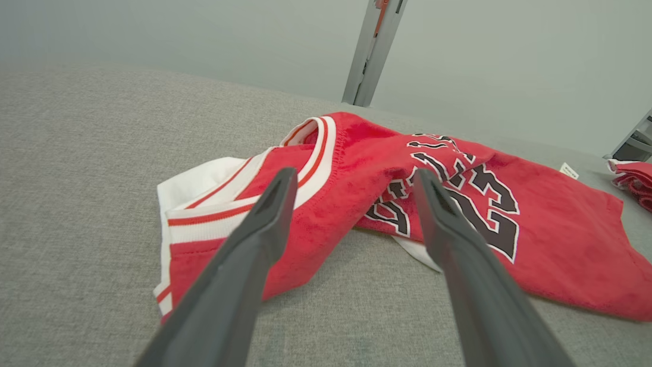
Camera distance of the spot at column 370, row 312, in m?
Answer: 0.181 meters
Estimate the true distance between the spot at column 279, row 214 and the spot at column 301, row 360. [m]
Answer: 0.111 meters
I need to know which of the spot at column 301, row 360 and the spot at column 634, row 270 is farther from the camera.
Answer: the spot at column 634, row 270
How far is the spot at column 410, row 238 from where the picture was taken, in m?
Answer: 0.214 meters
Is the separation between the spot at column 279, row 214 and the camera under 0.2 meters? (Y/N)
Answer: Y
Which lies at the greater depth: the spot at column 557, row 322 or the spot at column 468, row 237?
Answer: the spot at column 557, row 322
